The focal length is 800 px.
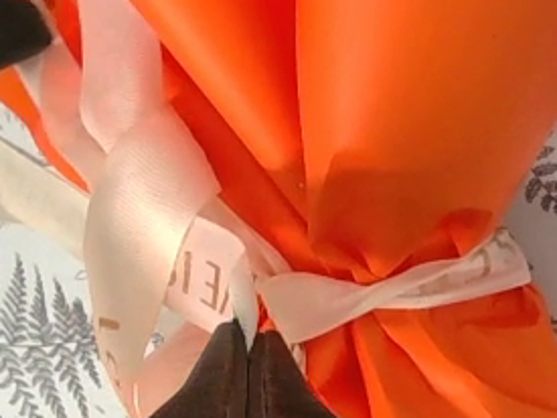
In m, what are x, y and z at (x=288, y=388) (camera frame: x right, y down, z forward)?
(0.001, 0.025, 0.109)

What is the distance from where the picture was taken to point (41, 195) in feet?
1.03

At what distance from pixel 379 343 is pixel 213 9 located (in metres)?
0.07

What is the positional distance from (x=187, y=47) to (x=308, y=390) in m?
0.08

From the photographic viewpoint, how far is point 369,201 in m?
0.15

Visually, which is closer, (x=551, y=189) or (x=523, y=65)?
(x=523, y=65)

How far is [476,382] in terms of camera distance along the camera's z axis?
0.517 ft

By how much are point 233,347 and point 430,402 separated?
49mm

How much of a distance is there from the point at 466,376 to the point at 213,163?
7.0 cm

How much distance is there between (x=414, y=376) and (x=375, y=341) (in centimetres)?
1.0

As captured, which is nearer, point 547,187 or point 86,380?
point 547,187

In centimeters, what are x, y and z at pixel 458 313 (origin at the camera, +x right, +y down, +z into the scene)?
(3.8, 2.2, 16.7)

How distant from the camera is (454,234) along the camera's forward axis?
0.16 m

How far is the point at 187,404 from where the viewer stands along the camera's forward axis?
10.2cm

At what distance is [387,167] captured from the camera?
149 millimetres

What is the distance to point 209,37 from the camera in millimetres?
158

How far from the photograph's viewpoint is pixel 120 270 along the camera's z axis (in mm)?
176

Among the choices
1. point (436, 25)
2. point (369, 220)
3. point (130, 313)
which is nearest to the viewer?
point (436, 25)

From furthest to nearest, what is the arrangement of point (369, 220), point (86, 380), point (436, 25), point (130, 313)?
point (86, 380)
point (130, 313)
point (369, 220)
point (436, 25)

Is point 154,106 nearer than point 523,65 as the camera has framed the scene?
No

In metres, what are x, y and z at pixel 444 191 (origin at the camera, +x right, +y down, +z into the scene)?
(0.032, -0.003, 0.153)

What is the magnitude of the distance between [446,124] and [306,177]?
29 millimetres

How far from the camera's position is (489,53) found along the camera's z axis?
0.455 feet
